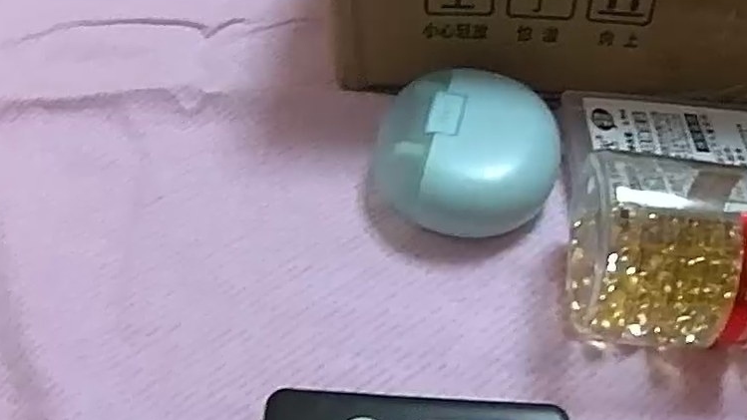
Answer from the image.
Point to the flat labelled plastic box. If it isn't there, say 'missing'.
(695, 137)

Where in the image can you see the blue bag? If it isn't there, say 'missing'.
missing

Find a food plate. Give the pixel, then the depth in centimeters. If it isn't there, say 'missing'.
missing

Point to the teal case, then give the depth in centimeters. If it isn't there, say 'missing'.
(463, 152), 18.8cm

